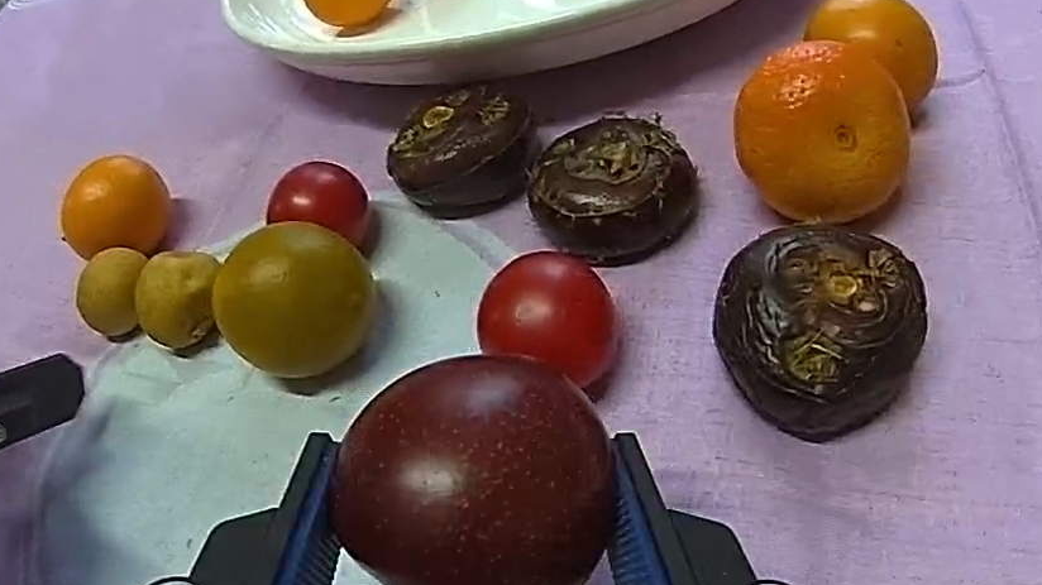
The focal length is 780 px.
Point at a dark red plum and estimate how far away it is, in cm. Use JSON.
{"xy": [472, 511], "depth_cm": 9.5}
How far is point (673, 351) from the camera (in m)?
0.167
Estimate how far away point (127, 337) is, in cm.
22.7
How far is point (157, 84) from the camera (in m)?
0.341
